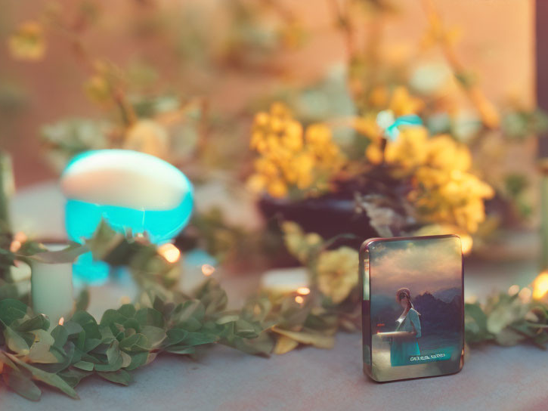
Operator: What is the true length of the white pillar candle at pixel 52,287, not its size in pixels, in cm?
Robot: 6.2
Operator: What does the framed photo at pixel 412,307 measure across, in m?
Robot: 0.071
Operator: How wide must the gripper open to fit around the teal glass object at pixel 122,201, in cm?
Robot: 11.5
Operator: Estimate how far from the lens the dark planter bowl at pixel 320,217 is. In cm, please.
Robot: 94.4
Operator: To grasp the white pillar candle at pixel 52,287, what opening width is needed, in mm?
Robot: 31
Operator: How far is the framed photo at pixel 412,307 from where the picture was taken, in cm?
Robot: 72.8
